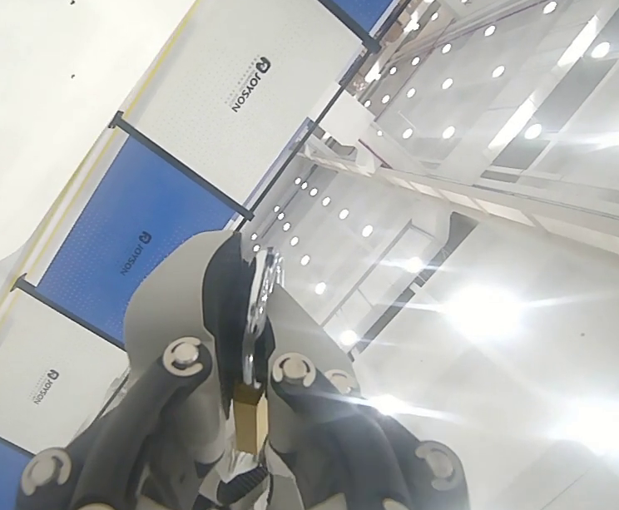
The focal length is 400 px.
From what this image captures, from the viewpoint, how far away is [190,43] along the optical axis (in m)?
2.587

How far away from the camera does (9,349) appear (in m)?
3.204

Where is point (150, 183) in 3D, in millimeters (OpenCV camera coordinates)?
(-1184, -539, 2869)

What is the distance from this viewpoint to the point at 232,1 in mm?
2560

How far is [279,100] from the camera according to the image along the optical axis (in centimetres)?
277.5

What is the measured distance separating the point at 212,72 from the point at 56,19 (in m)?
2.731

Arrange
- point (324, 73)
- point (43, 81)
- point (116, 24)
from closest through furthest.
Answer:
point (43, 81), point (116, 24), point (324, 73)

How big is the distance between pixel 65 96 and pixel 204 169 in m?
2.705

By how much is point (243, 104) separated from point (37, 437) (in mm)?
3745

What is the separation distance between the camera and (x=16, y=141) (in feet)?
0.849

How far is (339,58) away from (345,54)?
0.046 metres

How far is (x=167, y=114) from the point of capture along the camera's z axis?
8.910ft

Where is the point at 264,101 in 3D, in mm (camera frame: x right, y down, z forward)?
(-307, -1052, 2763)

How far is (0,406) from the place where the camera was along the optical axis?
334.5 centimetres

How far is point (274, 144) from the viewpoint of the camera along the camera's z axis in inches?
113.33

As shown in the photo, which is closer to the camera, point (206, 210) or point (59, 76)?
point (59, 76)
